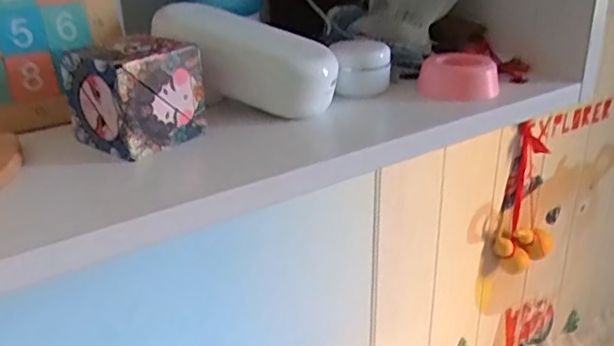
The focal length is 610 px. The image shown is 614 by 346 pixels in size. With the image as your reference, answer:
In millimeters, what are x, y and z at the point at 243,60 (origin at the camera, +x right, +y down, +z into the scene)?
(-44, -78, 420)

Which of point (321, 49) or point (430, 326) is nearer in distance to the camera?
point (321, 49)

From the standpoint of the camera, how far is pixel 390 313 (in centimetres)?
94.7

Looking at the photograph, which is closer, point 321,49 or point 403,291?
point 321,49

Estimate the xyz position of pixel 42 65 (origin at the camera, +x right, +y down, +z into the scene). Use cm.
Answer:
(-18.2, -7.4, 41.7)

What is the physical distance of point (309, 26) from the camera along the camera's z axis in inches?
23.08

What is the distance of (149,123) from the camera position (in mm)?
369

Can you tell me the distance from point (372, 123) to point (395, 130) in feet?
0.063

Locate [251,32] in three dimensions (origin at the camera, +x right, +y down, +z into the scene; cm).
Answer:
(-3.9, -9.9, 43.0)

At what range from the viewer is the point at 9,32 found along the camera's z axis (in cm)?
40.7

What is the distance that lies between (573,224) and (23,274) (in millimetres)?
1135

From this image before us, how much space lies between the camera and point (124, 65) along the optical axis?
1.137 feet

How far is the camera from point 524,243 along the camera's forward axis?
99.3 cm

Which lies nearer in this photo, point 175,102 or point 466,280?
point 175,102

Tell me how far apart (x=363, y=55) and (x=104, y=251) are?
0.815 feet

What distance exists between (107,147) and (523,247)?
79.9cm

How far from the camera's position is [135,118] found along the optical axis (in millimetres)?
360

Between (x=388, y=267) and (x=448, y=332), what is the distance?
0.211 m

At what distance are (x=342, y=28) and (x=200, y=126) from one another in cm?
22.5

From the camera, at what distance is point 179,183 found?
1.292ft

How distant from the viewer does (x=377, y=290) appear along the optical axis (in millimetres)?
922

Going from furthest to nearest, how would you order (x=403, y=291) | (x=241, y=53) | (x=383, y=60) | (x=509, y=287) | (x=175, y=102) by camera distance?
(x=509, y=287) > (x=403, y=291) > (x=383, y=60) > (x=241, y=53) > (x=175, y=102)

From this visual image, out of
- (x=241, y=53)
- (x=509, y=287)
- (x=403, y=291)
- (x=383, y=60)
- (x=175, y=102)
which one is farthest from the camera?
(x=509, y=287)
